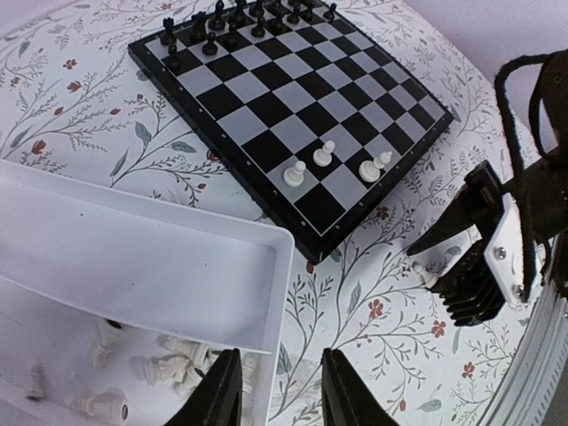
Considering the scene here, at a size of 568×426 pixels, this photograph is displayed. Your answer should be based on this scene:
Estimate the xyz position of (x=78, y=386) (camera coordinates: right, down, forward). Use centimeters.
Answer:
(-14.1, 12.3, 15.2)

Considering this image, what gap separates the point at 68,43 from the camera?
0.256 meters

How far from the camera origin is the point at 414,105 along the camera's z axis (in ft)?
1.049

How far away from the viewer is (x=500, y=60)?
1.430ft

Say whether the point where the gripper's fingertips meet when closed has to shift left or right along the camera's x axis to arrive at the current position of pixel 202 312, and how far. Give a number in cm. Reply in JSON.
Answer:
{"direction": "left", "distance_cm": 5.5}

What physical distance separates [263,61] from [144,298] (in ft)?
0.798

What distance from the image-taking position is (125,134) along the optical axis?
0.767 feet

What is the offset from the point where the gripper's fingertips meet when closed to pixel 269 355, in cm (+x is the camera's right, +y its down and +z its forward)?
(-0.8, 4.2, 8.4)

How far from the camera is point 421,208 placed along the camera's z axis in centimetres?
28.4

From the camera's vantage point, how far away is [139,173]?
0.738 feet

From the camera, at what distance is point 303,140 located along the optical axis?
0.255 meters

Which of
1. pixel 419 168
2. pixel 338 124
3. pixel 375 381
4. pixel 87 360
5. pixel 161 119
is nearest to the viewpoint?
pixel 87 360

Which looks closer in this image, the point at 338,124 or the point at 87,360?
the point at 87,360

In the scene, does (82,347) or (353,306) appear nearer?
(82,347)

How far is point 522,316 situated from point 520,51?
47.4 centimetres

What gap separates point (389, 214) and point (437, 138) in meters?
0.122

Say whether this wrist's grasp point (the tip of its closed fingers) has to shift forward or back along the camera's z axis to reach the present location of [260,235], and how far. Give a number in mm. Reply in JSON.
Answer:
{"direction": "forward", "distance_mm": 117}

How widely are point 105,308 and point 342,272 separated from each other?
0.598 feet

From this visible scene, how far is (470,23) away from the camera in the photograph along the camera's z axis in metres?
0.440

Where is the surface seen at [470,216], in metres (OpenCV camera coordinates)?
(0.138, 0.005, 0.192)

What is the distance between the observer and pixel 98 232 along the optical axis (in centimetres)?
19.7

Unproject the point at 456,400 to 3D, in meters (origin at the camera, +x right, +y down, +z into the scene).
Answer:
(0.167, 0.183, 0.216)

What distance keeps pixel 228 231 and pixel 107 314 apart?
0.107m

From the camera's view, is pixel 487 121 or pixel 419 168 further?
pixel 487 121

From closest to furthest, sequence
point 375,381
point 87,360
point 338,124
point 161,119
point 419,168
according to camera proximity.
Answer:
point 87,360
point 375,381
point 161,119
point 338,124
point 419,168

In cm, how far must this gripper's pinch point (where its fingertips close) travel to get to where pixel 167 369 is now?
12.2

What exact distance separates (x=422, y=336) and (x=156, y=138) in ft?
0.951
